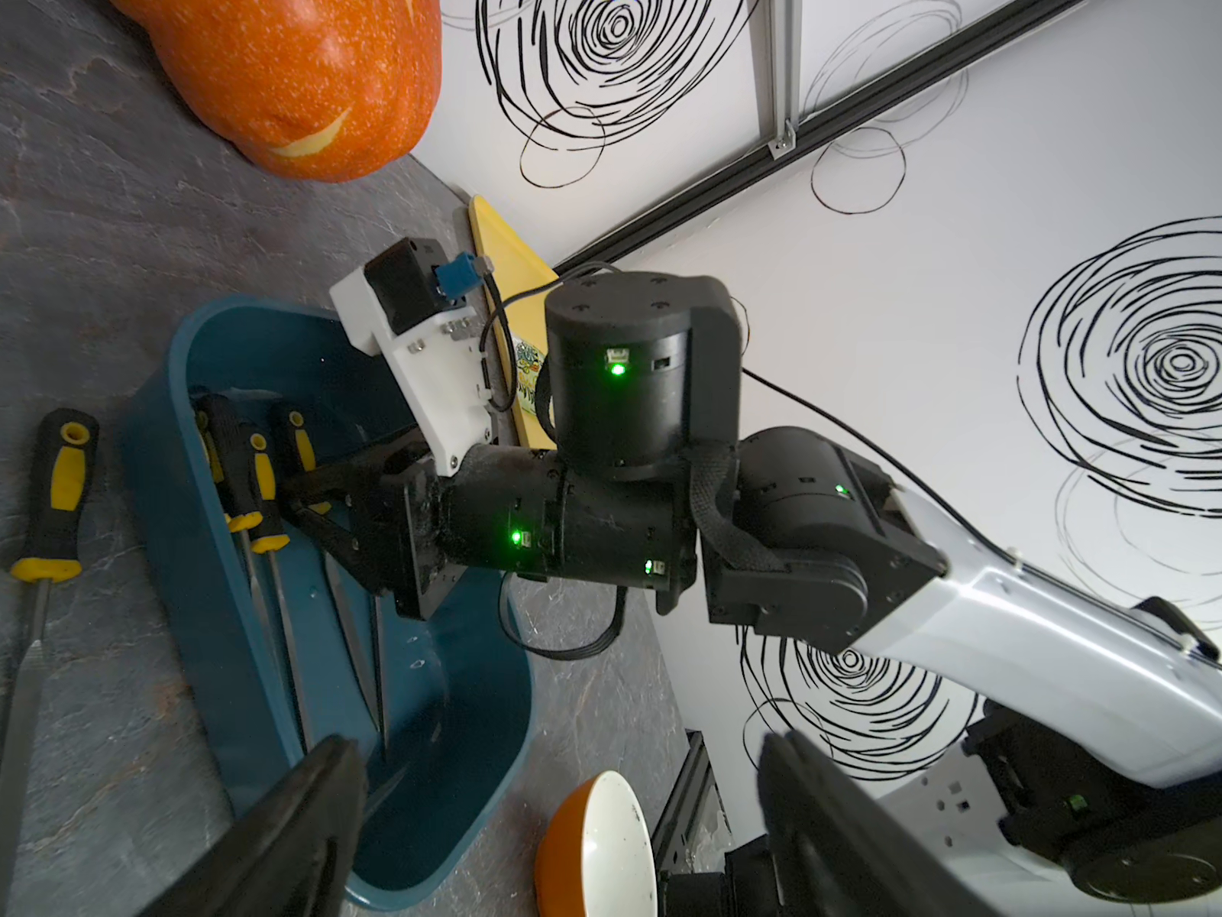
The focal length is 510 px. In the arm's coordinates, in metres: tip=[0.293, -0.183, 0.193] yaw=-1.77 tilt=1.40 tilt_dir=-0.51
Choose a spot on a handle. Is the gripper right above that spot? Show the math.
Handle: at (63, 463)
Spot straight below the gripper: (56, 846)
Offset right in the picture ≈ -0.063 m
Offset up in the picture ≈ 0.100 m
Picture right, in the arm's axes = (cos(yaw), sin(yaw)) = (cos(-1.77), sin(-1.77)) = (-0.198, -0.980)
Picture up, in the arm's axes = (-sin(yaw), cos(yaw)) = (0.980, -0.198)
Move = offset right * picture right + offset up * picture up = -0.063 * (-0.198, -0.980) + 0.100 * (0.980, -0.198) = (0.110, 0.042) m
Goal = tip + move = (0.293, -0.183) + (0.110, 0.042) = (0.403, -0.141) m
Length of the move = sqrt(0.110^2 + 0.042^2) = 0.118 m
Lined up (within 0.02 m)? 0.118 >= 0.02, so no
